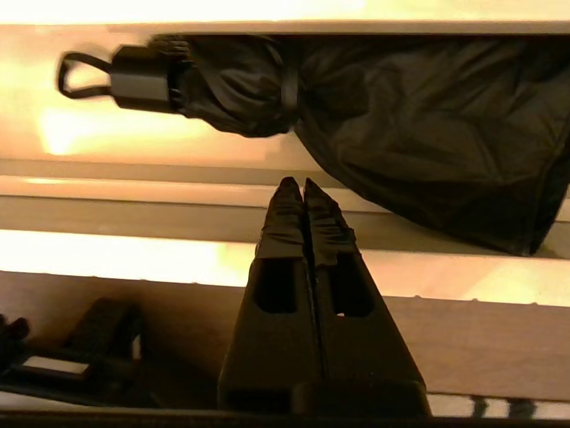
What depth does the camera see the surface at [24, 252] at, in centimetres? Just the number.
15.8

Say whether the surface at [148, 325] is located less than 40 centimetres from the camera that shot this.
No.

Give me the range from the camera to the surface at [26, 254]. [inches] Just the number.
6.2

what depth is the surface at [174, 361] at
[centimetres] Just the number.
58.0

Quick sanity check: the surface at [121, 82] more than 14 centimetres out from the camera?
Yes.

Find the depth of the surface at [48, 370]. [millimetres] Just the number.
418

